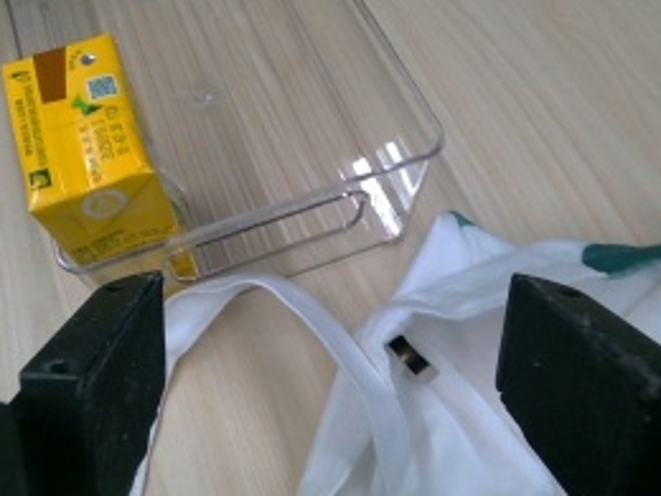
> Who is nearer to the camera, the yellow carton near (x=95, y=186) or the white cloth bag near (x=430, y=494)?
yellow carton
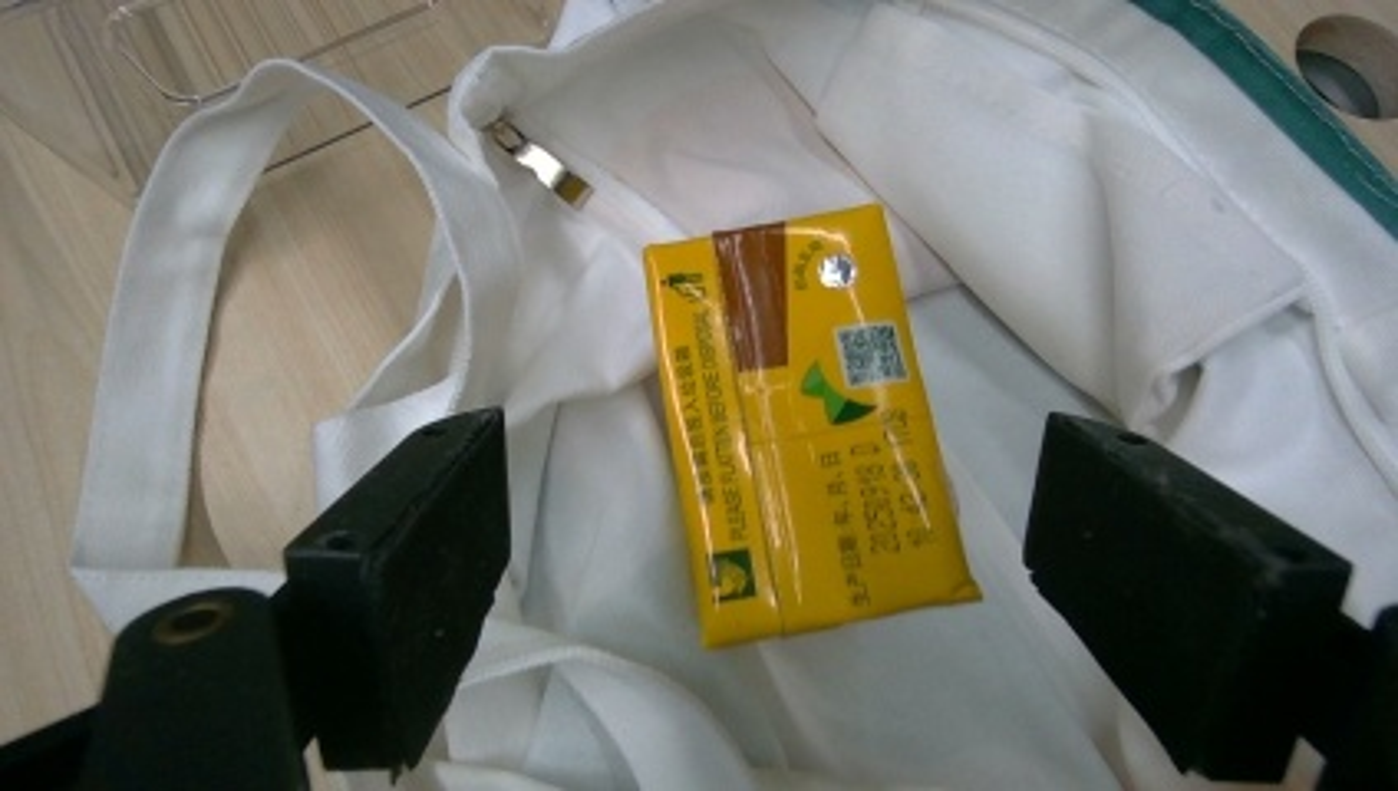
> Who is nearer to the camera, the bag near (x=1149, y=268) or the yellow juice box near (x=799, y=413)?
yellow juice box
